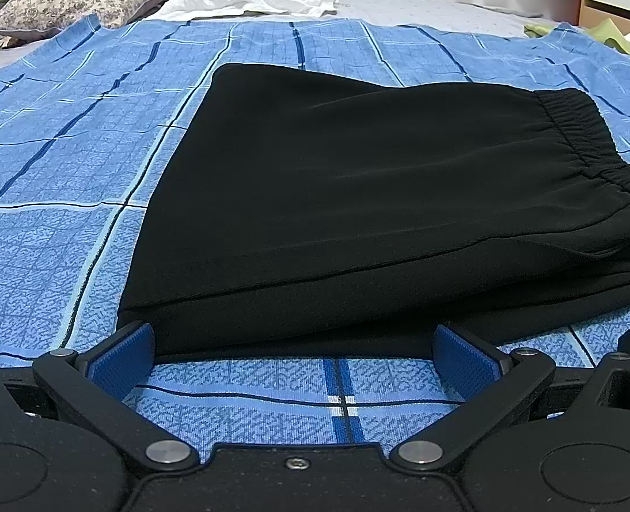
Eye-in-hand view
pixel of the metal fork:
no metal fork in this image
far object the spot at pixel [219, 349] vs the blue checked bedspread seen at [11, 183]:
blue checked bedspread seen at [11, 183]
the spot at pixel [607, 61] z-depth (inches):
22.3
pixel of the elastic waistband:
[581, 137]
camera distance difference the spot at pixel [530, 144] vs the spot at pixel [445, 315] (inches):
3.2
